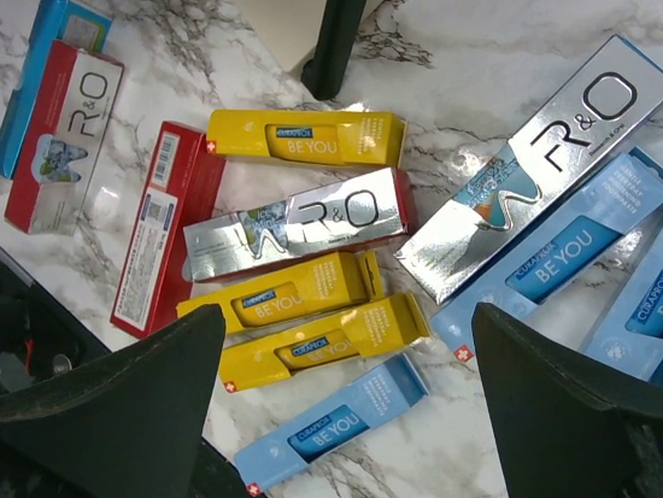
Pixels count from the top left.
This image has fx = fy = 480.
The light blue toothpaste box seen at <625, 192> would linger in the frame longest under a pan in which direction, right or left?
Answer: right
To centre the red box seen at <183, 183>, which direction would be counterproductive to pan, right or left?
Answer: right
